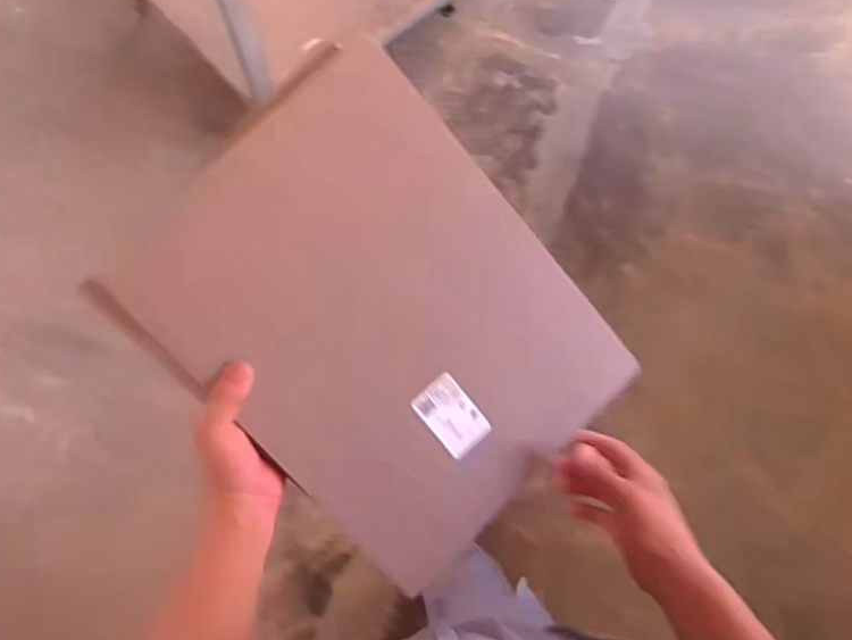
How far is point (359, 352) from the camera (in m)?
0.526
